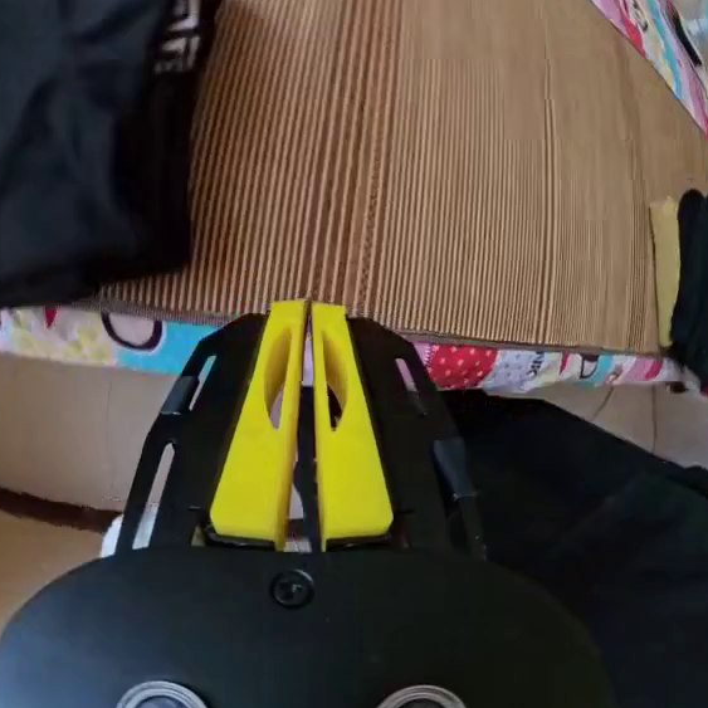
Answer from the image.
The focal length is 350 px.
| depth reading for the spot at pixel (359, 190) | 372 mm. |
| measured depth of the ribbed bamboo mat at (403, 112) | 372 mm. |
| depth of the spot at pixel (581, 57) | 486 mm. |
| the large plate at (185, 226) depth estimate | No large plate in view. |
